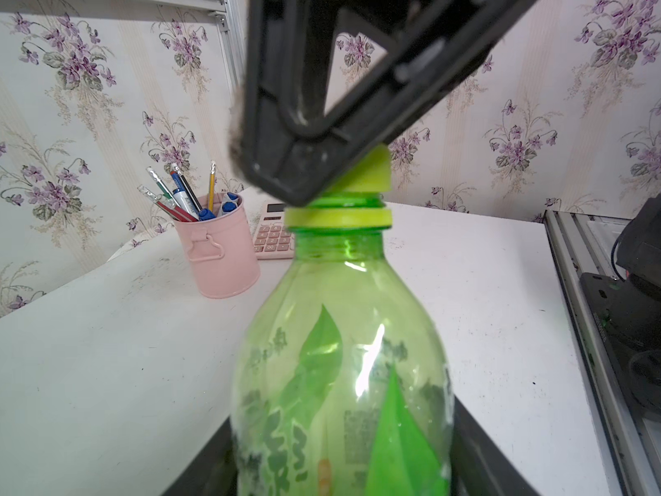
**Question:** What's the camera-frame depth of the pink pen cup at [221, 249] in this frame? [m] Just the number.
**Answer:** 0.374

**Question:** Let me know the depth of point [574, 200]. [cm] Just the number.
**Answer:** 52.2

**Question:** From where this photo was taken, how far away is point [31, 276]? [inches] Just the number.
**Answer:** 18.2

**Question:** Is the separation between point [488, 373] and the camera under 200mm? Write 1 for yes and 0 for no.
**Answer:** 0

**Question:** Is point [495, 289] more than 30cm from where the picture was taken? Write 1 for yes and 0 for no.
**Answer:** 1

